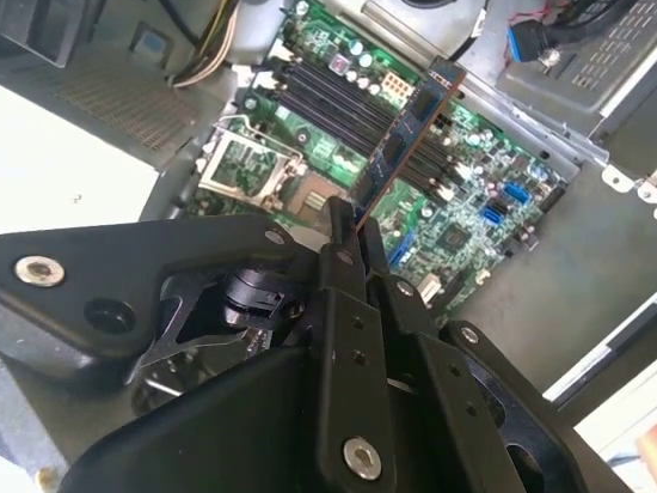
Between the spot at column 266, row 134 and the spot at column 301, row 351, the one that comes first in depth is the spot at column 301, row 351.
From the viewpoint of this photo, the spot at column 624, row 308 is 10.7 inches away.
Between the spot at column 171, row 327 and the spot at column 275, row 446, the nearer to the camera turns out to be the spot at column 275, row 446.
